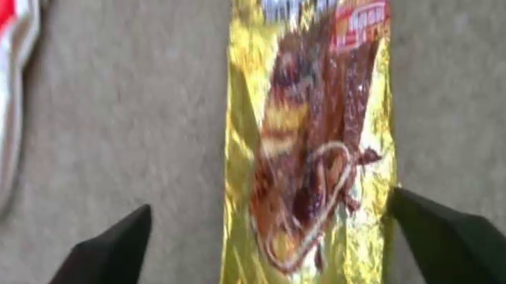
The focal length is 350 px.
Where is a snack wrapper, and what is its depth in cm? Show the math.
Pixel: (311, 147)
Endpoints: (225, 174), (394, 183)
Size in pixels = √((394 − 225)² + (183 − 174)²) = 169 px
Real size ≈ 6.4 cm
Depth = focal length × real size ÷ size in pixels = 350 × 6.4 ÷ 169 = 13.3 cm
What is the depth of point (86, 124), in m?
0.168
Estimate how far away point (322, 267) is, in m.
0.122
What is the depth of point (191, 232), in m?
0.145
